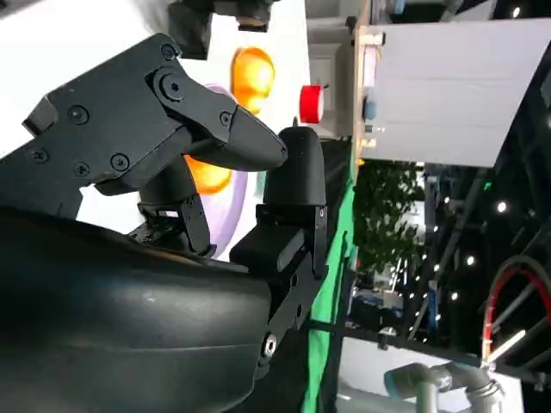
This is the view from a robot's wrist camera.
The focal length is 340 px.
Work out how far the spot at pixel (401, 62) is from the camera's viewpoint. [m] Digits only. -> 2.10
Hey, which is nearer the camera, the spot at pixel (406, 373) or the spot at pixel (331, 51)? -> spot at pixel (406, 373)
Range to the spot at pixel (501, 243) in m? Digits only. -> 4.51
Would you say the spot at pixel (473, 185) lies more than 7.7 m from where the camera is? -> nope
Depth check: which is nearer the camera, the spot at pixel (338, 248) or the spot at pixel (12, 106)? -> spot at pixel (12, 106)
